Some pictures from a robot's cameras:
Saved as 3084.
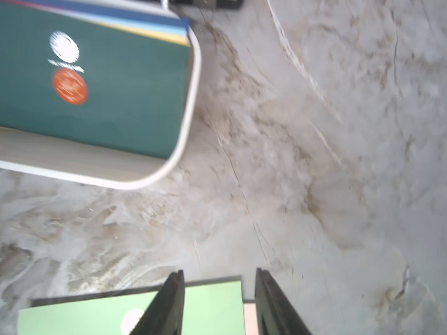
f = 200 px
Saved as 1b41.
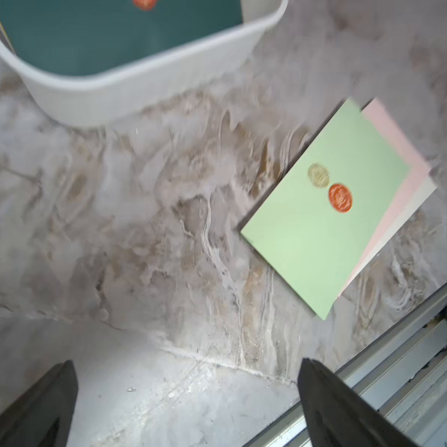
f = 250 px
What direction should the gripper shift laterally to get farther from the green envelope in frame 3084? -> right
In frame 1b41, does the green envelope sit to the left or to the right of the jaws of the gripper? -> right
